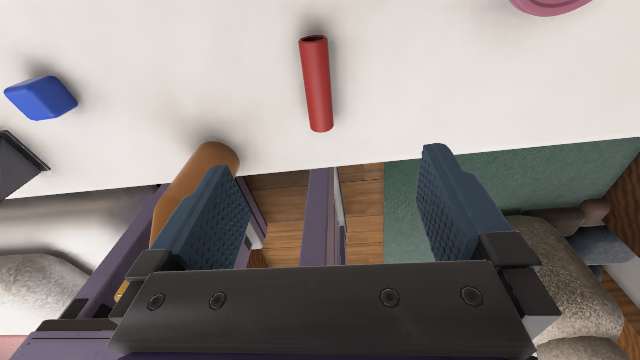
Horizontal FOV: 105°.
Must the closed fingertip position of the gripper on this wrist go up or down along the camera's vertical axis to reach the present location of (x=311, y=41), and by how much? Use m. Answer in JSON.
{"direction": "up", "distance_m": 0.109}

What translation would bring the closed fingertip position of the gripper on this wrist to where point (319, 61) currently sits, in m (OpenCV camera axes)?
(-0.003, -0.097, 0.068)

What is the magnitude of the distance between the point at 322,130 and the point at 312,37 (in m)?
0.08

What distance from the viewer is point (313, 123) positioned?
23.9 centimetres

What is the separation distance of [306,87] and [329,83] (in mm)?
21

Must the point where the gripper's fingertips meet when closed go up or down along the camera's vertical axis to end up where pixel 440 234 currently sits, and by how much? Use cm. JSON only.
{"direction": "down", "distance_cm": 2.0}

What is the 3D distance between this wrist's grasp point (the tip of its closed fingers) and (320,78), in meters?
0.12

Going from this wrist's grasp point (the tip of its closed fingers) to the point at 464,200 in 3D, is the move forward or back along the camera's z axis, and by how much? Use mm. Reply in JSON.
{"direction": "back", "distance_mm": 48}

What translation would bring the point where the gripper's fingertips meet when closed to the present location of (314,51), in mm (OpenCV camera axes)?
(-7, -103, 63)

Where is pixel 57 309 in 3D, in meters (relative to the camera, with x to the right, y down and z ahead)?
(-0.879, 0.434, 0.829)

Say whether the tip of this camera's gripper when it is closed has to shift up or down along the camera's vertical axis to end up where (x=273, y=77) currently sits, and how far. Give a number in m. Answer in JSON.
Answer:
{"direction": "up", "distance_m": 0.098}

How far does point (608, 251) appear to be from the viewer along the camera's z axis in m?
1.32

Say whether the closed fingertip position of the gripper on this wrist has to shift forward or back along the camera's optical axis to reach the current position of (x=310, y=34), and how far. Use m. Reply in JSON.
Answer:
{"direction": "forward", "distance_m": 0.076}

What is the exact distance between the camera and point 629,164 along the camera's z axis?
3.653ft

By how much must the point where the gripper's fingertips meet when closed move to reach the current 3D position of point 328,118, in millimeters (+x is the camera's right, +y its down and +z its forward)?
(5, -60, 104)

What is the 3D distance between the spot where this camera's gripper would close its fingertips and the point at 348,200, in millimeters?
1255

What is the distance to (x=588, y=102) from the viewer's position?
234mm

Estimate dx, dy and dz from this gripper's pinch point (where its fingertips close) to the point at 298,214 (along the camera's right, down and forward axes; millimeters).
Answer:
(-131, 204, 1340)

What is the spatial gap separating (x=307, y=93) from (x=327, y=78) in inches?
0.87

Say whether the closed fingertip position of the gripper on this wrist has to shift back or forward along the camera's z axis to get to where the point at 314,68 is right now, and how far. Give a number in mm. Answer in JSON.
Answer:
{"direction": "forward", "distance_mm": 71}
